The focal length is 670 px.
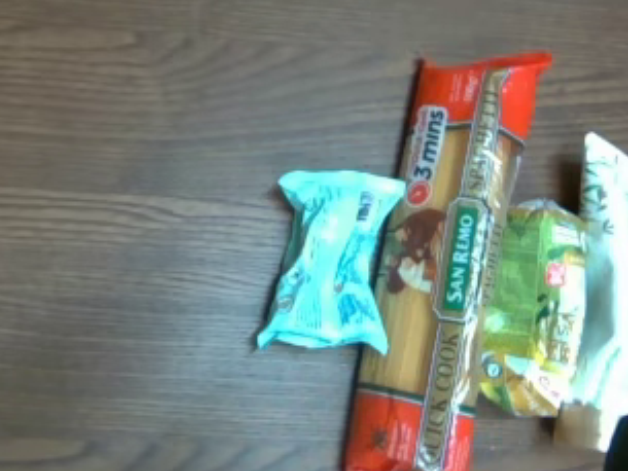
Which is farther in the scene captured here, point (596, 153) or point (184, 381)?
point (596, 153)

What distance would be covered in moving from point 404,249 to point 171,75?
20.5 cm

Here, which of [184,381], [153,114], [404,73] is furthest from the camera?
[404,73]

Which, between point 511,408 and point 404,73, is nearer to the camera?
point 511,408

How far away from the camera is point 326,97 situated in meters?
0.492

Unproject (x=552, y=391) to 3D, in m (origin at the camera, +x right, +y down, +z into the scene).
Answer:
(0.147, 0.097, 0.436)

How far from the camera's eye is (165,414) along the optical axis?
1.405 feet

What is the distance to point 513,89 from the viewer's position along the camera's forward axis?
0.460 meters

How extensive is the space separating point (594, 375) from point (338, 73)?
26.8 centimetres

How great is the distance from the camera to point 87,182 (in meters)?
0.444

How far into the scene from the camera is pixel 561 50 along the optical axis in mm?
541

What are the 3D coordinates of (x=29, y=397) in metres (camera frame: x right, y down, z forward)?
(-0.182, 0.104, 0.413)

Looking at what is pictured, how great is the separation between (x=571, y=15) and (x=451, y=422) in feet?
1.127

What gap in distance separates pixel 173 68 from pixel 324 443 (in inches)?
11.00

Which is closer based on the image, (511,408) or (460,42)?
(511,408)

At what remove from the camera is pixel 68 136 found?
1.466ft

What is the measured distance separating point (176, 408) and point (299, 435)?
0.271ft

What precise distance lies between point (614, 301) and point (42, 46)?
0.425 metres

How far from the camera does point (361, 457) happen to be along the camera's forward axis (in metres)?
0.420

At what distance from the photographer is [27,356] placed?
1.368 ft

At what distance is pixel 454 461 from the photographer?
404 mm

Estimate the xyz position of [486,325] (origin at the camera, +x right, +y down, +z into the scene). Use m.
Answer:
(0.110, 0.058, 0.450)

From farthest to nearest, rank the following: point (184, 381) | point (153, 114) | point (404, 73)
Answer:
point (404, 73), point (153, 114), point (184, 381)
